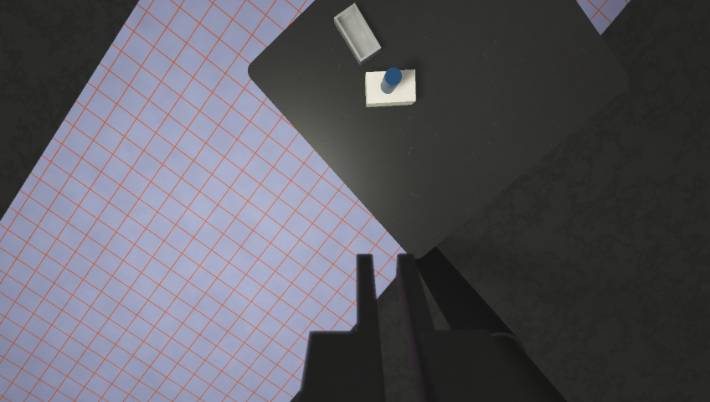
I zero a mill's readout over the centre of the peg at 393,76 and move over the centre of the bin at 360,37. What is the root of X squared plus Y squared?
Approx. 3.3 inches

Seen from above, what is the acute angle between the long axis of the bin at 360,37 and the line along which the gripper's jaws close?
Approx. 57 deg

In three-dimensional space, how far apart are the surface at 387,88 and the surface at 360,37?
Approx. 4.3 inches

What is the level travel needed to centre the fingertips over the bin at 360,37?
Approx. 7.9 inches

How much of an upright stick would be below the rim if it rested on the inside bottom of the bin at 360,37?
Approx. 0.6 inches

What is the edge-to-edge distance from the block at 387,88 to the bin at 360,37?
Approx. 0.7 inches

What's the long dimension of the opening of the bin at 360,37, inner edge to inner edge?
Approx. 2.4 inches

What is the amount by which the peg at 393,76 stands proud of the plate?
Approx. 2.2 inches

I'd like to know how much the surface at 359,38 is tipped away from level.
Approx. 0 deg

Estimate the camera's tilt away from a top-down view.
Approx. 9 deg

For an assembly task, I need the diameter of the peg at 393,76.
Approx. 0.8 inches

